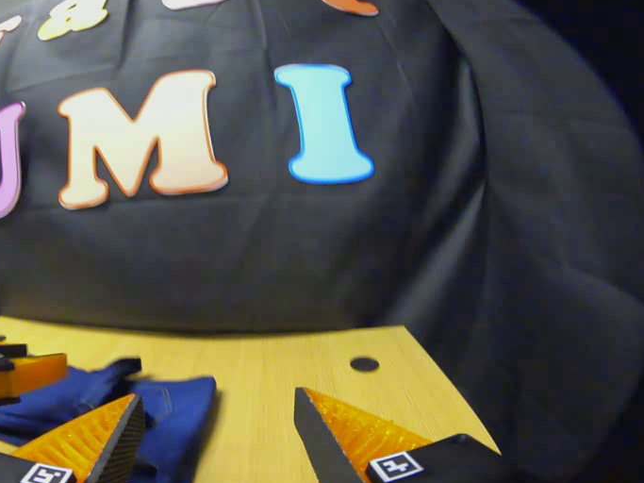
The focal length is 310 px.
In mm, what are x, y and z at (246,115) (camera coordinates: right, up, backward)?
(-128, 285, -537)

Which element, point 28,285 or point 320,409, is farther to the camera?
point 28,285

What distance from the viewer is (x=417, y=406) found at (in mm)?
393

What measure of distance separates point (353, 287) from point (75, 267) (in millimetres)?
616

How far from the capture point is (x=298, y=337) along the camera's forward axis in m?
0.609

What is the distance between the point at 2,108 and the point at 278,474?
101.2 centimetres

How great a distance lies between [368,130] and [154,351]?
672 millimetres

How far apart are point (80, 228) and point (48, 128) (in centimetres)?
28.6

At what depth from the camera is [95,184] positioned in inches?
18.40

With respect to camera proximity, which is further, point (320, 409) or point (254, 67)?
point (254, 67)

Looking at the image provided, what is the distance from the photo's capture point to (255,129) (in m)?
0.544

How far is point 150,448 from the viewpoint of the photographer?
0.217 meters

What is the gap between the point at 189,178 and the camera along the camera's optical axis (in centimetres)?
52.3

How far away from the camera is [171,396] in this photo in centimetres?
34.5

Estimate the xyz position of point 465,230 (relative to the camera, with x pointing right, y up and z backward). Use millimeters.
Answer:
(353, 37, -668)

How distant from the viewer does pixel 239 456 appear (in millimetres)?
279

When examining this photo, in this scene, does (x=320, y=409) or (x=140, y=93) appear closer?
(x=320, y=409)

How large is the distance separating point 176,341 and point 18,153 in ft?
2.057

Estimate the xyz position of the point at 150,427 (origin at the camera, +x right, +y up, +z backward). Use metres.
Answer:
(-0.196, -0.273, -0.267)

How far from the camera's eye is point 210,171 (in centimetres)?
53.2

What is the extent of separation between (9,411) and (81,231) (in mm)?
442
